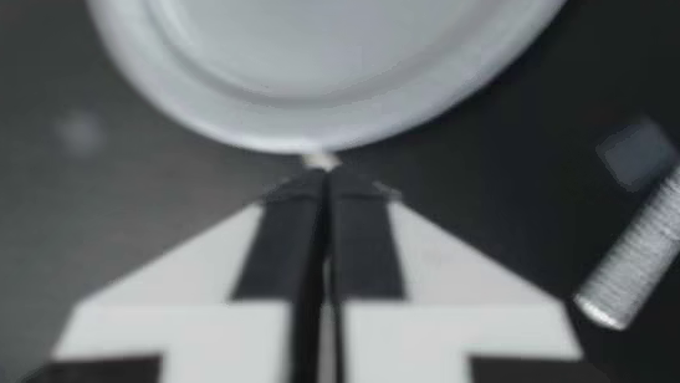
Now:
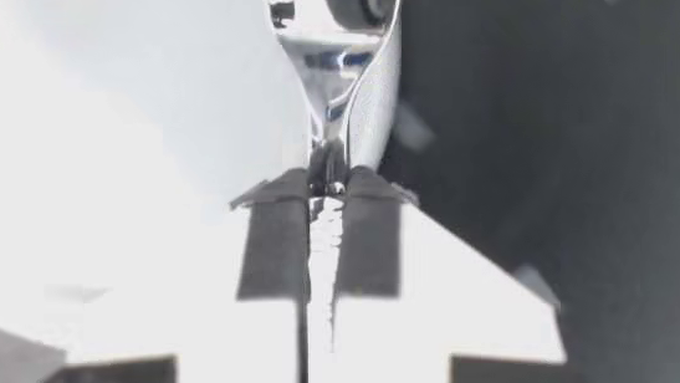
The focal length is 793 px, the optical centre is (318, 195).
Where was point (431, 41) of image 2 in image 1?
out of view
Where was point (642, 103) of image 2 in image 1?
out of view
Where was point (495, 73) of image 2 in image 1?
out of view
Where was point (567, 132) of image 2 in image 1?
out of view
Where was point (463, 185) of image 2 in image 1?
out of view
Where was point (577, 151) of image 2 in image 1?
out of view
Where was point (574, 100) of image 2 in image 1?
out of view
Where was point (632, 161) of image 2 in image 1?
out of view
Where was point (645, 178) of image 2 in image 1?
out of view
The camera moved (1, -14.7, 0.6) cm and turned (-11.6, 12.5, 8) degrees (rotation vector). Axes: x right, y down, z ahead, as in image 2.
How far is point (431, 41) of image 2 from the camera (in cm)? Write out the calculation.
Same point in image 1: out of view, so can't triangulate
Depth: about 28.4 cm
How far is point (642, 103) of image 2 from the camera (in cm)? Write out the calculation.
Same point in image 1: out of view, so can't triangulate
Depth: about 27.1 cm
